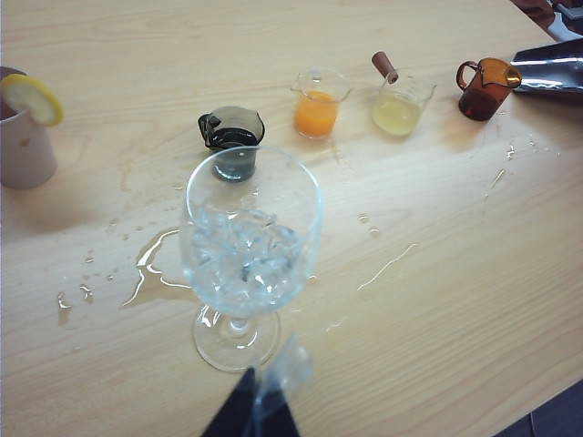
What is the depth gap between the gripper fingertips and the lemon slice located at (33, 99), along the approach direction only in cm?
26.9

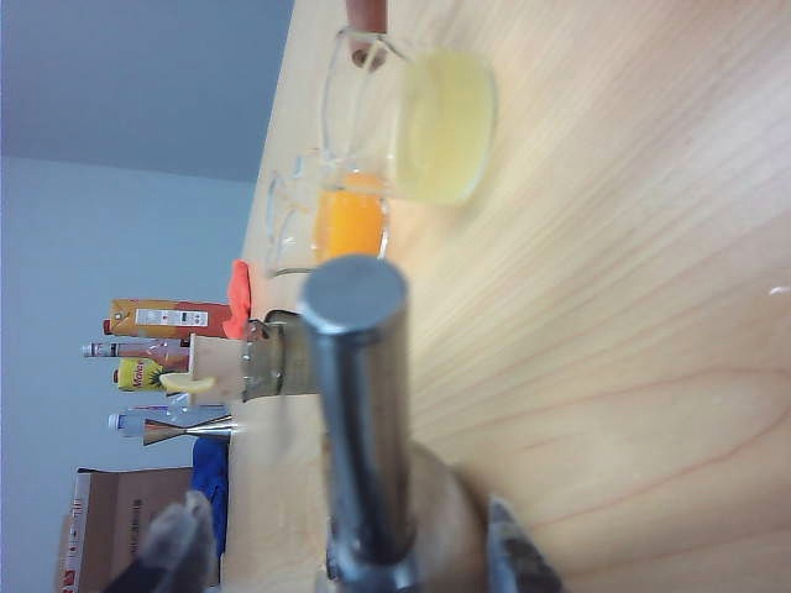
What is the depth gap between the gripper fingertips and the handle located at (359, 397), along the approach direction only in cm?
1.5

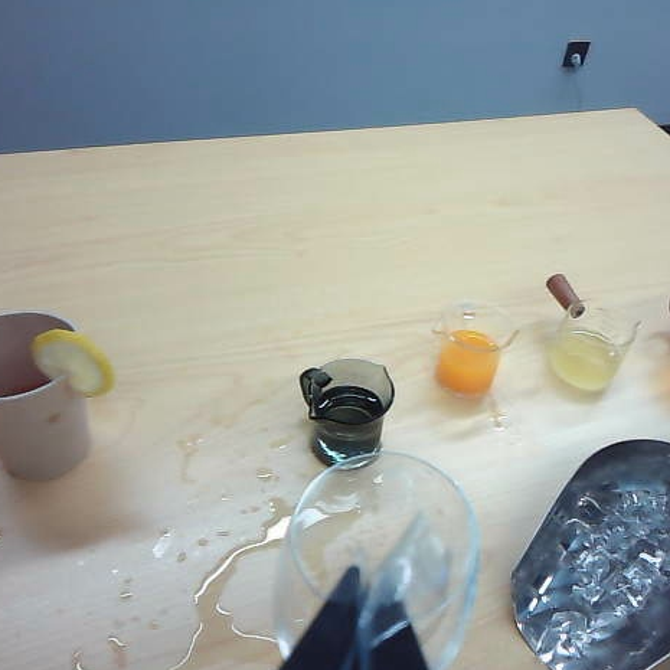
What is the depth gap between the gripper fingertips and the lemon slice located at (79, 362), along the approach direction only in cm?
25.6

